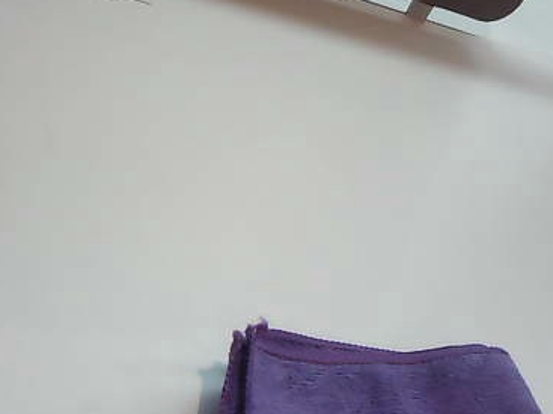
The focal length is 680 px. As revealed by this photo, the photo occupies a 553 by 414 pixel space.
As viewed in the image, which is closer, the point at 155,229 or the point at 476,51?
the point at 155,229

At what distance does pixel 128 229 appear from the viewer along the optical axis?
32.7cm

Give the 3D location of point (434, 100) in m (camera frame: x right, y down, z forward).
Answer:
(0.136, -0.092, 0.598)

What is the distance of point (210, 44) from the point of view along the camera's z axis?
510 millimetres

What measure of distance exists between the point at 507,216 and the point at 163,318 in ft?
0.96

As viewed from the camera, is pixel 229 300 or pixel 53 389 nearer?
pixel 53 389

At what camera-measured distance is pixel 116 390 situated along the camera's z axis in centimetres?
25.9

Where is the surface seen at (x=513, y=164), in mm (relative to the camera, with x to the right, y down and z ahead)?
(190, -34, 561)

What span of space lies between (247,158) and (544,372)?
20.4 cm

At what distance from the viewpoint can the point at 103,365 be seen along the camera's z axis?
0.27m

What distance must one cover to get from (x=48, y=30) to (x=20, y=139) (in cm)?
12.0

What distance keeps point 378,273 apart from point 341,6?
38.0 cm

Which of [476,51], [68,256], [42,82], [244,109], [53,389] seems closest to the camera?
[53,389]

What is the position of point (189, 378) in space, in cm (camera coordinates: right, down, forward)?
(-3.6, 7.0, 27.7)

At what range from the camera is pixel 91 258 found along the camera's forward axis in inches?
11.95

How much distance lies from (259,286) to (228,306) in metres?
0.02

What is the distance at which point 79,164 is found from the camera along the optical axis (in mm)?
348

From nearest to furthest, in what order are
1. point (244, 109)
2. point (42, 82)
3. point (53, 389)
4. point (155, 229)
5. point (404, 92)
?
point (53, 389) → point (155, 229) → point (42, 82) → point (244, 109) → point (404, 92)

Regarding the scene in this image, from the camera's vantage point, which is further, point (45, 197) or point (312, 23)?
point (312, 23)

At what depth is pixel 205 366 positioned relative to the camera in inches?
11.20

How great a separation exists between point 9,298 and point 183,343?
73mm

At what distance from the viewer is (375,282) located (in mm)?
374

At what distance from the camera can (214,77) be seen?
1.555ft
